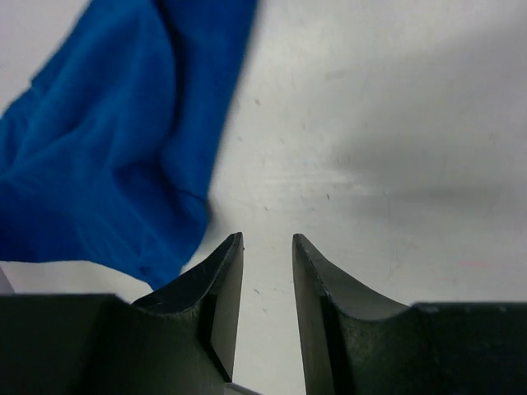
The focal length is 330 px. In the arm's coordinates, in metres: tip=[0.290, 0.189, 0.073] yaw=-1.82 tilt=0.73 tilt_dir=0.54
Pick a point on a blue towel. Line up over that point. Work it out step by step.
Blue towel: pixel (160, 63)
Going straight down, the gripper lands at: (317, 203)
Error right in the picture ≈ -0.087 m
Error up in the picture ≈ 0.077 m
Picture right, in the arm's axes = (cos(yaw), sin(yaw)) = (cos(-1.82), sin(-1.82)) = (-0.247, -0.969)
Picture up, in the arm's axes = (-sin(yaw), cos(yaw)) = (0.969, -0.247)
Move = error right × picture right + error up × picture up = -0.087 × (-0.247, -0.969) + 0.077 × (0.969, -0.247) = (0.096, 0.065) m
Target = tip + move = (0.290, 0.189) + (0.096, 0.065) = (0.386, 0.254) m
Distance to move = √(0.096² + 0.065²) = 0.116 m
Lined up already (within 0.02 m)? 0.116 ≥ 0.02, so no
